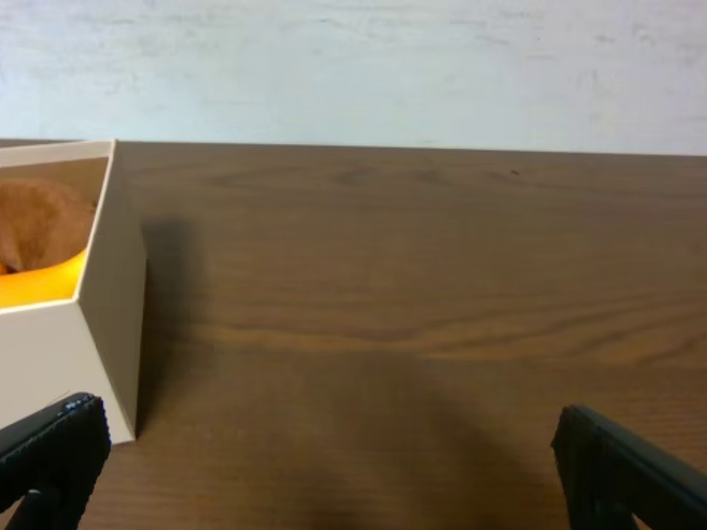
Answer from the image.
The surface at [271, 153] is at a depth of 56.9 cm.
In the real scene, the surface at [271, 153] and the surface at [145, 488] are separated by 41.6 cm, point to point.
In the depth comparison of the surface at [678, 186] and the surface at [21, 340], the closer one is the surface at [21, 340].
